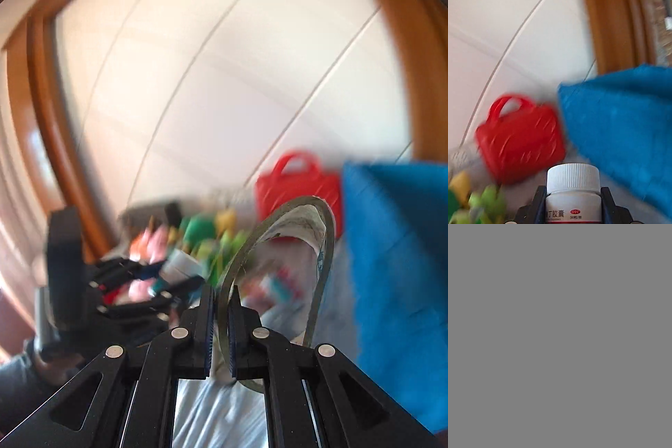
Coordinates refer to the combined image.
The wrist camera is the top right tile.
the blue basket near <640, 140> or the white medicine bottle near <574, 217> nearer camera: white medicine bottle
relative depth the red case near <518, 137> wrt pixel <623, 215> (m): 0.49
viewer distance to pixel <602, 56> (m): 0.82
farther from viewpoint pixel <462, 119> vs pixel <545, 40>: pixel <545, 40>
viewer distance to pixel <449, 31> (m): 0.53
